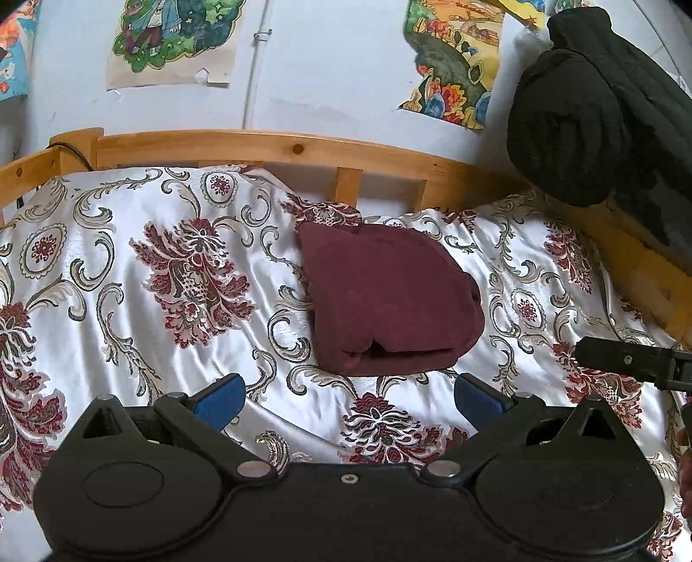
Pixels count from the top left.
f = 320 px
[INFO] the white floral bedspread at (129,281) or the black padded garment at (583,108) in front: the white floral bedspread
